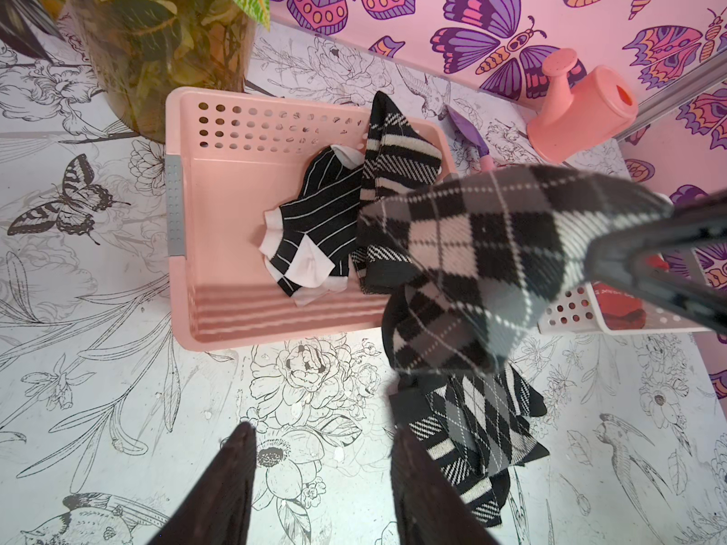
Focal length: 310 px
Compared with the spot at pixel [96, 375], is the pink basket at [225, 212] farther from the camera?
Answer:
yes
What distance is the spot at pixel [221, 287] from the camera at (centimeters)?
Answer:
28.3 centimeters
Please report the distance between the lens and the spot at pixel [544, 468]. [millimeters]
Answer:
402 millimeters
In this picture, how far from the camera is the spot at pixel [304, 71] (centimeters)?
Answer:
41.7 centimeters
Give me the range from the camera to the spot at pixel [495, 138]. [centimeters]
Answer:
57.0 centimeters
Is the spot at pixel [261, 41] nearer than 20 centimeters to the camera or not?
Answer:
no
